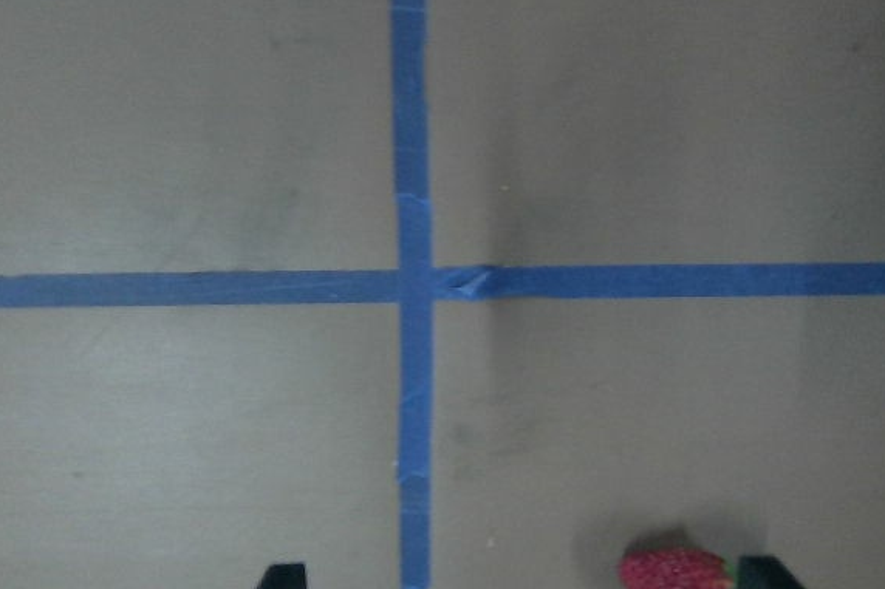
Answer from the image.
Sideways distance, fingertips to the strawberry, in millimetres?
right by 52
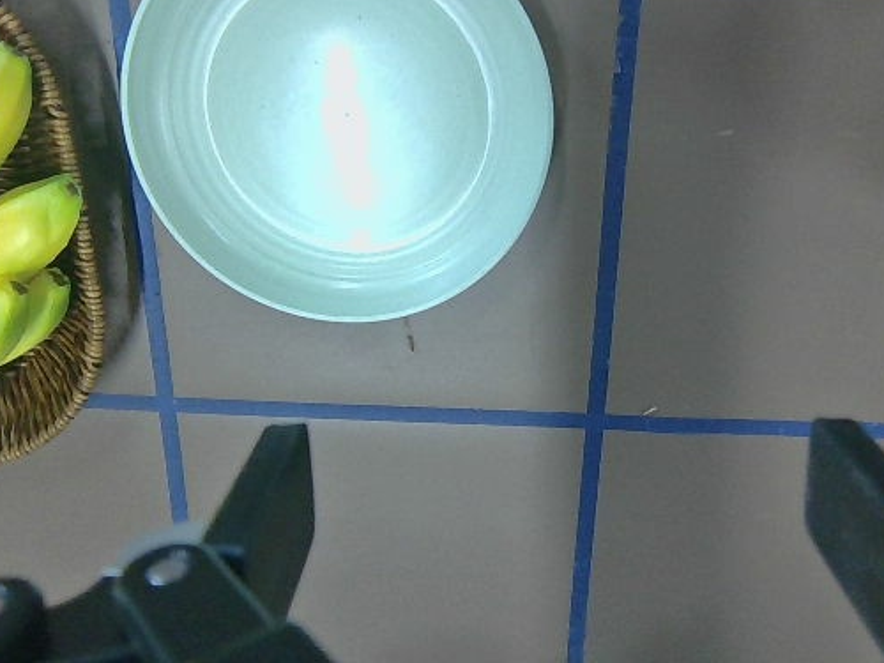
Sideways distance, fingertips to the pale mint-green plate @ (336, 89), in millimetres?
left by 93
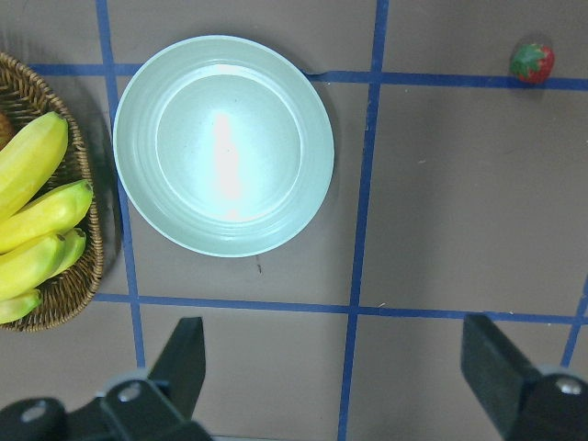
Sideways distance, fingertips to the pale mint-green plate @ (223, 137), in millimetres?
left by 89
